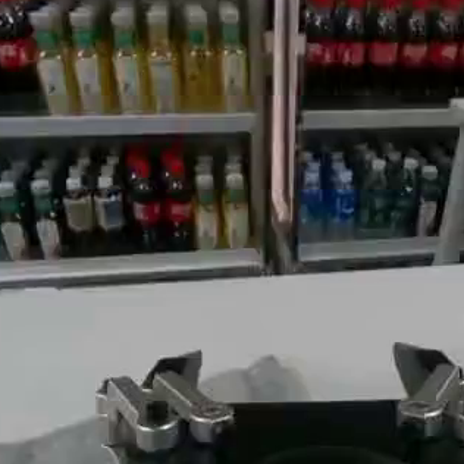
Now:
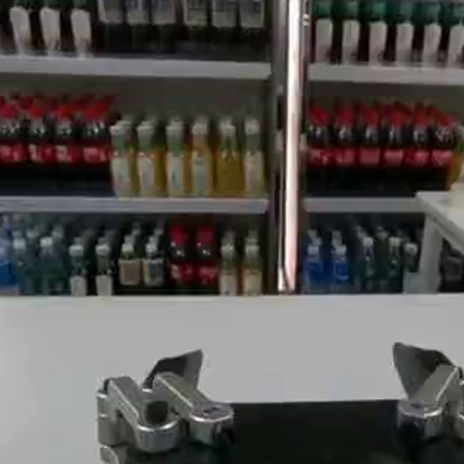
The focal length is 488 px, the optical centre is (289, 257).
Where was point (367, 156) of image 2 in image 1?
[381, 53]
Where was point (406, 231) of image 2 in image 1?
[419, 150]
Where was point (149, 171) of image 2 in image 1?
[91, 77]
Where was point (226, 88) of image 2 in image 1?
out of view
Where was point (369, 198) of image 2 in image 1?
[383, 110]
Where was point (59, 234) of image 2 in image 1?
out of view
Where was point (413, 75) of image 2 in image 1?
out of view
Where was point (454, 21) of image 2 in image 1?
out of view
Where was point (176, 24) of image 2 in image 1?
out of view
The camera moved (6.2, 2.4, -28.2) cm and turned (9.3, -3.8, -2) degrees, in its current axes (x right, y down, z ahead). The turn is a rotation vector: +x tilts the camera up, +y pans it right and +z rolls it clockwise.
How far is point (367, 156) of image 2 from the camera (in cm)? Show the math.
Match in image 1: (381, 53)
Lens distortion: small
With the camera's turn undone = (381, 53) rotated by (-9.3, 3.8, 2) degrees = (415, 142)
Shift in x = 415 - 367 = 48 px
Pixels from centre = 415 - 289 = 126 px
Depth = (focal length * move right - pixels from centre * move ahead) / shift = (488 * 6.2 - 126 * (-28.2)) / 48 = (3025.6 - (-3553.2)) / 48 = 6578.8 / 48 = 137.1 cm
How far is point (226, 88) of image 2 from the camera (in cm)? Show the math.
Match in image 1: out of view, so can't triangulate
Depth by eye ≈ 159.8 cm
